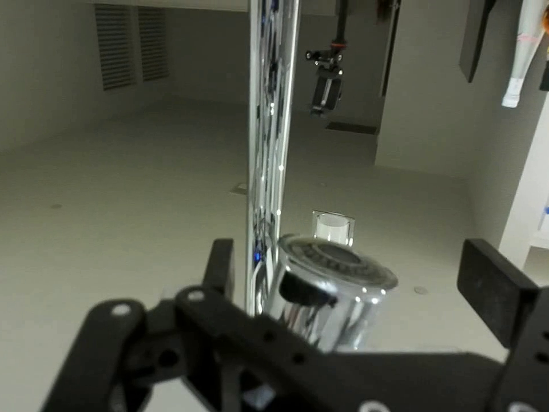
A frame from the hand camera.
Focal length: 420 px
### How do the spot at pixel (223,352) and the spot at pixel (365,242) compare, which is closer to the camera?
Options: the spot at pixel (223,352) | the spot at pixel (365,242)
the spot at pixel (223,352)

### Depth reading at the spot at pixel (70,370)?
Options: 278 millimeters | 47 millimeters | 154 millimeters | 85 millimeters
85 millimeters

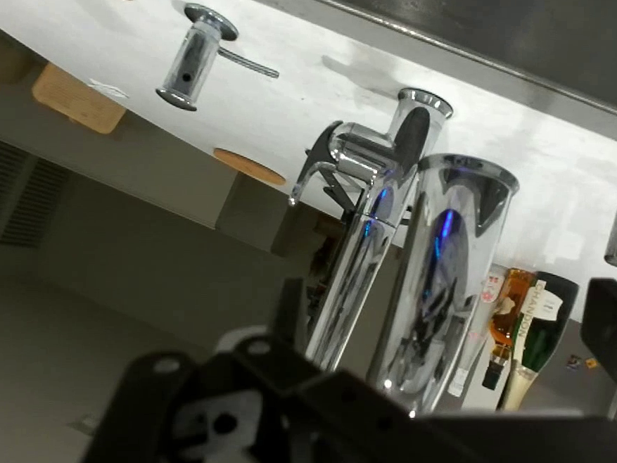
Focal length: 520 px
### How do the spot at pixel (364,271) and the spot at pixel (361,453) compare, which is closer to the camera?
Options: the spot at pixel (361,453) | the spot at pixel (364,271)
the spot at pixel (361,453)

### Depth reading at the spot at pixel (155,277)?
Options: 10352 millimeters | 7095 millimeters
7095 millimeters

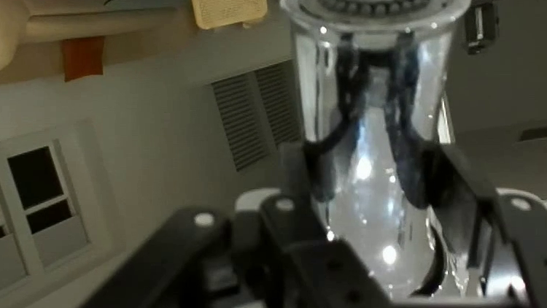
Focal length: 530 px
### How do the spot at pixel (88,6) and the spot at pixel (459,4) compare, which is closer to the camera?
Options: the spot at pixel (88,6) | the spot at pixel (459,4)
the spot at pixel (459,4)

### Depth reading at the spot at pixel (470,165)?
Options: 153 millimeters | 91 millimeters
153 millimeters

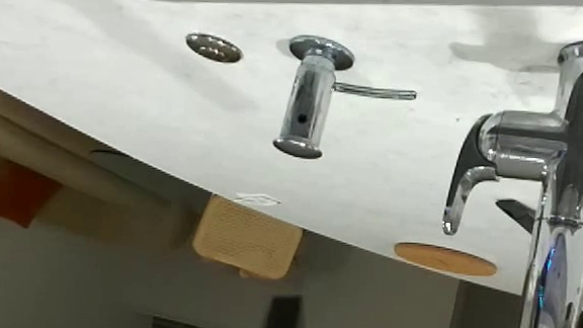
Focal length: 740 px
### How do the spot at pixel (17,236) and the spot at pixel (400,22) compare, which is closer to the camera?
Options: the spot at pixel (400,22) | the spot at pixel (17,236)
the spot at pixel (400,22)

### Depth reading at the spot at pixel (501,33)?
Options: 300 millimeters | 483 millimeters | 780 millimeters | 186 millimeters
483 millimeters

